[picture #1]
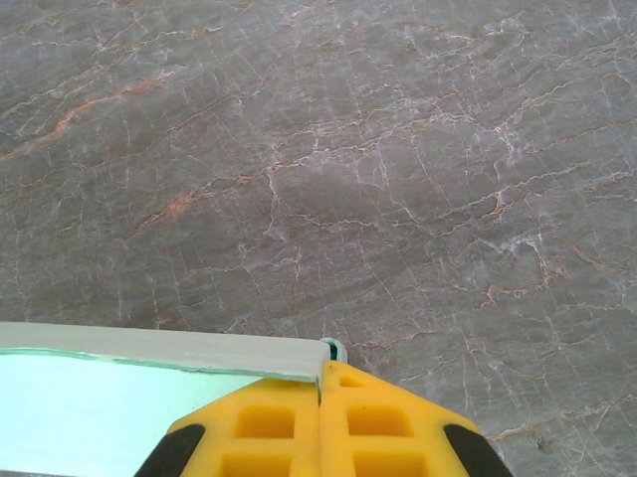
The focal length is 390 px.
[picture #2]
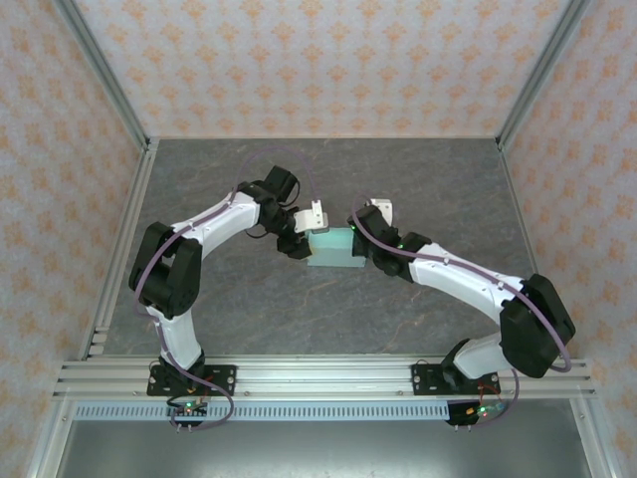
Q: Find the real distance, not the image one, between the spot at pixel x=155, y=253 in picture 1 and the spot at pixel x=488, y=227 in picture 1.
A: ~19.8 cm
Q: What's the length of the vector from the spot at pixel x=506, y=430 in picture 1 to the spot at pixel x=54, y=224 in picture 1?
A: ~29.0 cm
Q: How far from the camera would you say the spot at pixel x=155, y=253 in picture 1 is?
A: ~23.6 cm
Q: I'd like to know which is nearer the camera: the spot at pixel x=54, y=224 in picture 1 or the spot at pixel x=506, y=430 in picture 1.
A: the spot at pixel x=506, y=430 in picture 1
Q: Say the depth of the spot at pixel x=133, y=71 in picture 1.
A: ~28.1 cm
